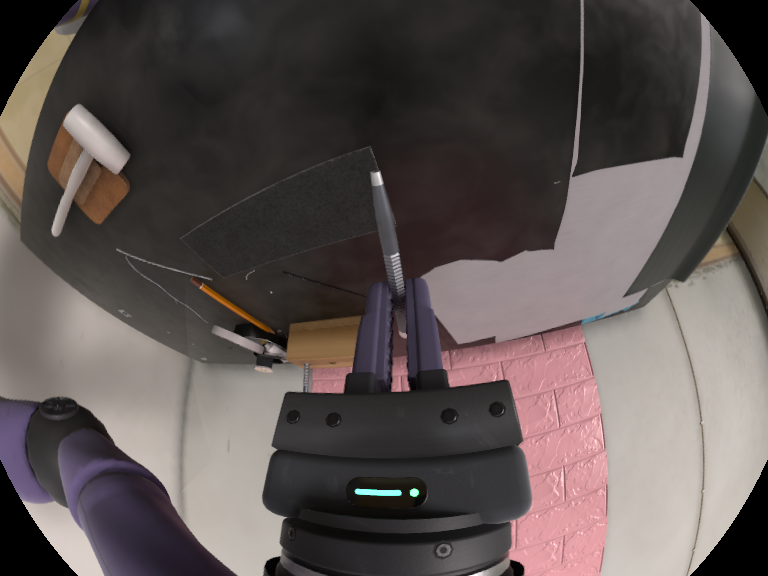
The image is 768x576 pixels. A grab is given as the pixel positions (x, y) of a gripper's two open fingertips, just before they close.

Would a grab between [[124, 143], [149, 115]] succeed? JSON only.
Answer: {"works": false, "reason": "finger_hits_object"}

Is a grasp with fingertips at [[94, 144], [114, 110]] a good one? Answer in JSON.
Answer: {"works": true}

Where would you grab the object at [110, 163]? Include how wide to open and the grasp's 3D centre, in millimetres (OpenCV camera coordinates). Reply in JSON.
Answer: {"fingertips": [[82, 90], [132, 170]], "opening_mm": 83, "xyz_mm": [-190, -107, 70]}

